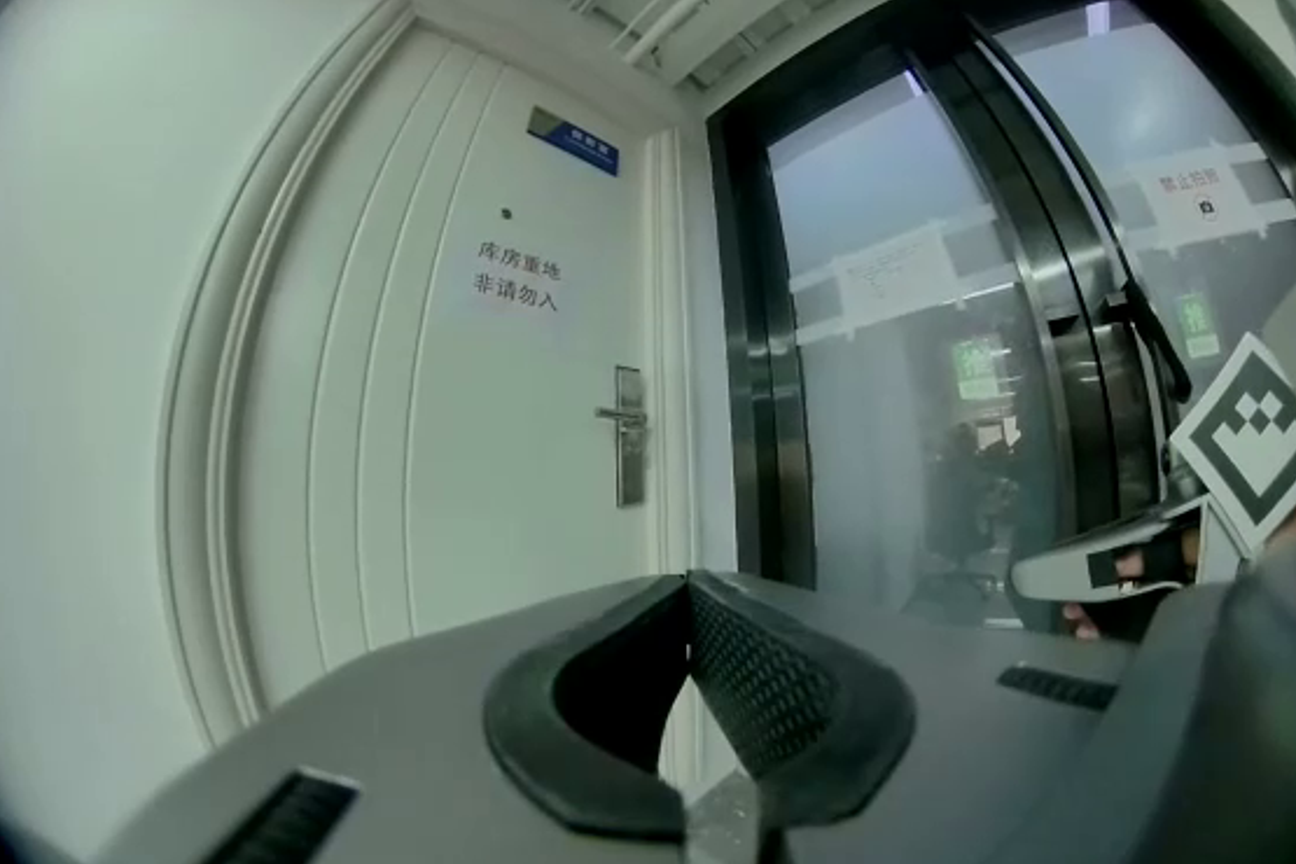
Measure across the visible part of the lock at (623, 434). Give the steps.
Physical size ≈ 33.2 cm
Endpoints: (616, 365), (630, 504)
Apparent size = √((630 - 616)² + (504 - 365)²) = 140 px
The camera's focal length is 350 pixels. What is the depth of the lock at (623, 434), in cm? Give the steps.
Distance = focal length · physical size / apparent size = 350 · 33.2 / 140 = 83.0 cm
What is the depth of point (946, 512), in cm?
70.2
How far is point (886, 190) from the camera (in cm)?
87.5
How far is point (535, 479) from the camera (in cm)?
66.2
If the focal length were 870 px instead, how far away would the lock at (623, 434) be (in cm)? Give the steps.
Distance = focal length · physical size / apparent size = 870 · 33.2 / 140 = 206.3 cm
